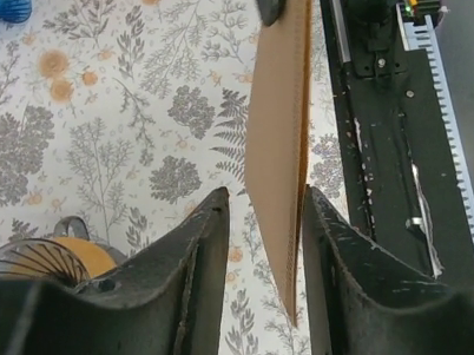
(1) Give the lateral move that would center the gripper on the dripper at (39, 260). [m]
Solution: 0.199 m to the left
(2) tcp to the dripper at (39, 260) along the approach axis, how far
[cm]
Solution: 9.9 cm
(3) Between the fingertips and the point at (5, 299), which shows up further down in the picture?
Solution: the point at (5, 299)
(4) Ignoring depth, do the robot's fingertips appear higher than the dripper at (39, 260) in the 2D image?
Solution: yes
